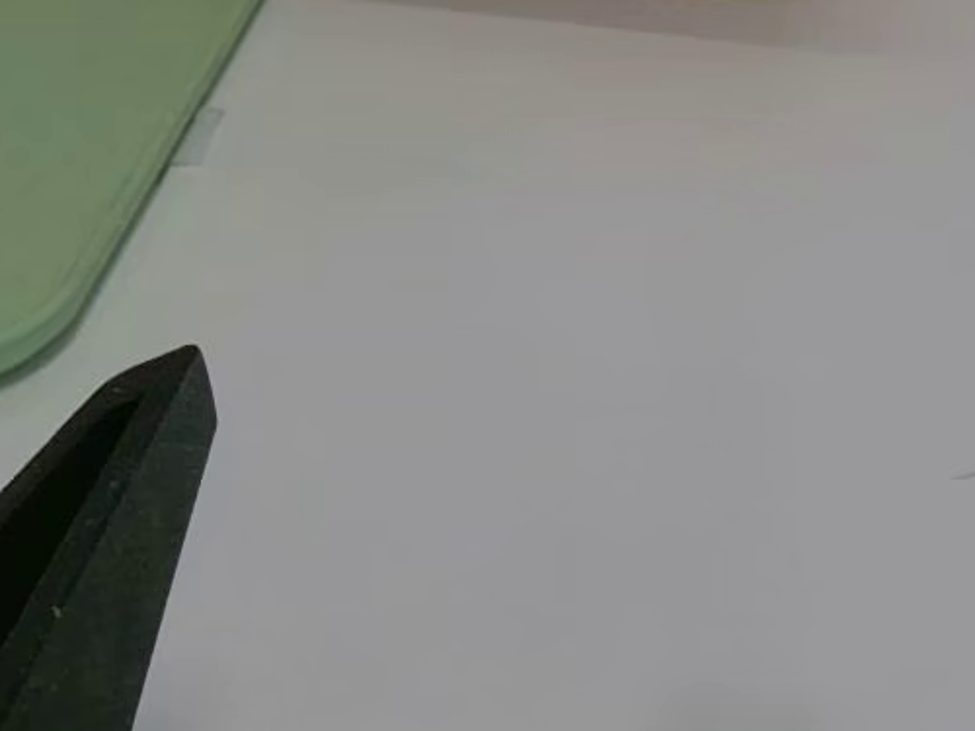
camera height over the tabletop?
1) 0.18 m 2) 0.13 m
1)
